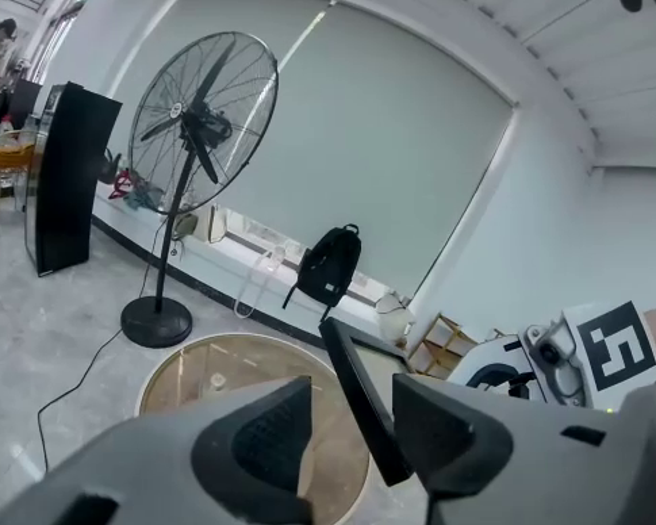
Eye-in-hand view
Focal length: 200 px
1. Compute the depth of the standing fan at pixel (204, 110) in camera coordinates. In meters, please.
0.64 m
2. Looking at this photo, what's the depth of the spot at (242, 171), in meters?
1.38 m
3. What's the depth of the spot at (306, 173) in this frame, in meters?
1.36 m
4. What depth would a depth sensor at the camera report for the spot at (387, 187), in meters?
1.36 m
5. What's the distance from my viewpoint to the spot at (345, 114), in meters?
1.25 m
6. Give me the direct distance from the standing fan at pixel (204, 110) to the spot at (306, 173). In meters, please.
0.79 m
7. What's the camera depth reading for the spot at (498, 318), in meters?
1.35 m
